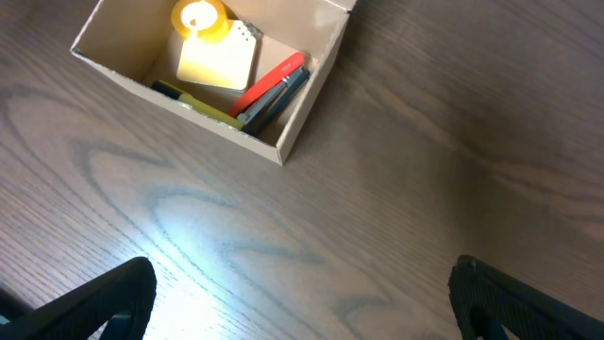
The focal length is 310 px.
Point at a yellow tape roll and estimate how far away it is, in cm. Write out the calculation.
Pixel: (200, 22)
Edges: (172, 21), (227, 21)
Size in pixels = 227 - 172 = 55 px
True size ≈ 6.0 cm
Depth = focal length * true size / size in pixels = 310 * 6.0 / 55 = 33.8 cm
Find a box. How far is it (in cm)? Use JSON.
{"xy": [125, 41], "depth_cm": 29.2}
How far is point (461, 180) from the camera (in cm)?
34.3
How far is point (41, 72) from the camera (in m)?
0.344
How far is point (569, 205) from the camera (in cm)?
34.4
